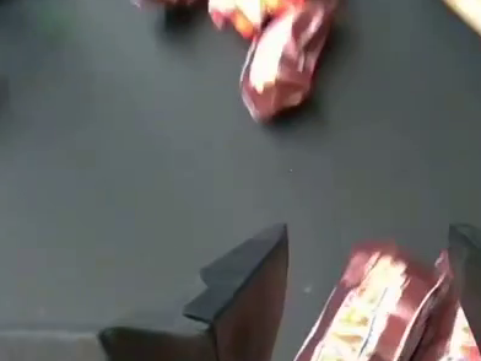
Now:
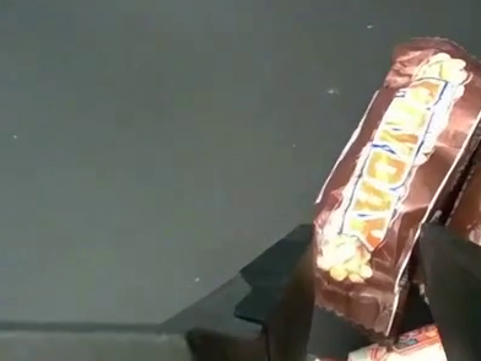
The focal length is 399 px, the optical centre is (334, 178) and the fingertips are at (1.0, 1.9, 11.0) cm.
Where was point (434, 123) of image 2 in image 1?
[376, 325]
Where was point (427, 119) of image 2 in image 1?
[370, 321]
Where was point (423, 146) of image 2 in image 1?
[366, 347]
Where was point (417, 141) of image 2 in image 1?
[361, 342]
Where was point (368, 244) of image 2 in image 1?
out of view
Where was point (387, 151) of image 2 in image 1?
[334, 352]
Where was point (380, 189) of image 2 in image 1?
out of view
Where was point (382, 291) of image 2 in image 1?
out of view
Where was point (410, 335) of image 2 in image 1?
out of view
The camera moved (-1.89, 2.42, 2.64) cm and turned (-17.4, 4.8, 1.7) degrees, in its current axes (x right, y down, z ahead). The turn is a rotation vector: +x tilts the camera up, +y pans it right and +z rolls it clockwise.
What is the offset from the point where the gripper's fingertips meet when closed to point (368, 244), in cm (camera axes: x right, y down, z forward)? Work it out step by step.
Match in image 1: out of view, so can't triangulate
Estimated depth ≈ 10.7 cm
Right of the camera = (x - centre x) * depth / focal length = (368 - 334) * 10.7 / 399 = 0.9 cm
Down from the camera = (y - centre y) * depth / focal length = (244 - 178) * 10.7 / 399 = 1.8 cm
Offset = (right, down, depth) - fingertips = (0.9, 1.8, 10.7) - (1.0, 1.9, 11.0) = (-0.1, -0.1, -0.3) cm
Would closing now pinch that exact spot? yes
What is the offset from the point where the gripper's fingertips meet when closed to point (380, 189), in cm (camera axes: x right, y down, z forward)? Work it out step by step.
Match in image 1: out of view, so can't triangulate
Estimated depth ≈ 10.9 cm
Right of the camera = (x - centre x) * depth / focal length = (380 - 334) * 10.9 / 399 = 1.3 cm
Down from the camera = (y - centre y) * depth / focal length = (189 - 178) * 10.9 / 399 = 0.3 cm
Offset = (right, down, depth) - fingertips = (1.3, 0.3, 10.9) - (1.0, 1.9, 11.0) = (0.3, -1.6, -0.1) cm
Would closing now pinch that exact spot? maybe
